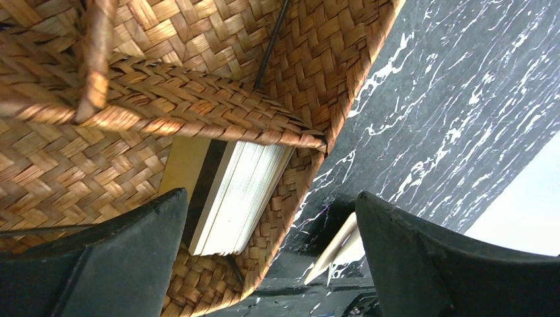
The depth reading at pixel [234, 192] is 14.7 cm.
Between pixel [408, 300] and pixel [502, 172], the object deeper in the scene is pixel [502, 172].
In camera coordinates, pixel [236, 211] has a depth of 15.6 cm.
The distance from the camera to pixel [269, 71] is 17.3 cm.
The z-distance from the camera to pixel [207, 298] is 15.9 cm.
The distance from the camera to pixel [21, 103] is 6.6 cm.
